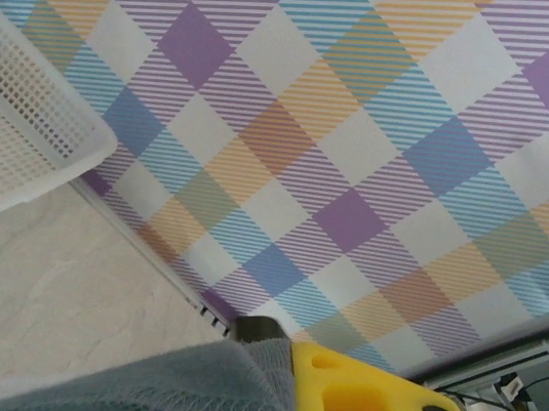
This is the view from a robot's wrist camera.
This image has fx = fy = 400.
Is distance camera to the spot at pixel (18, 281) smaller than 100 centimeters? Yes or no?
Yes
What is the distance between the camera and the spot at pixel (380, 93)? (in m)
0.540 meters
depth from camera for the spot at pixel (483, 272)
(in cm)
61.5 centimeters
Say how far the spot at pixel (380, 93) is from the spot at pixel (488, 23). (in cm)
14.9 centimeters
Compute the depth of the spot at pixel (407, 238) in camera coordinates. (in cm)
62.5 centimeters
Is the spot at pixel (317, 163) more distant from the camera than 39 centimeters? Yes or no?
Yes
